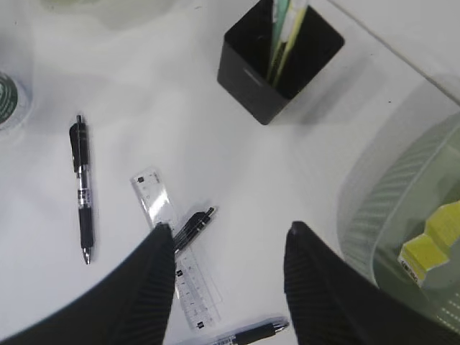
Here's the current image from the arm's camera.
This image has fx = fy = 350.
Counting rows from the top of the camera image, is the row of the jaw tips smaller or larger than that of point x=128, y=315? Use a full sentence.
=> The row number is smaller for the jaw tips.
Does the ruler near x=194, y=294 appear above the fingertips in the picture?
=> No.
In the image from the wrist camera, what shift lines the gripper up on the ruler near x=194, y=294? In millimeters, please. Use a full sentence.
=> For a straight-on approach to the ruler near x=194, y=294, shift the end effector 31 millimetres to the left and 194 millimetres down.
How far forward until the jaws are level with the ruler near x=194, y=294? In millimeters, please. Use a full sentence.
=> Projected onto the approach axis, the distance from the fingertips to the ruler near x=194, y=294 comes to 165 millimetres.
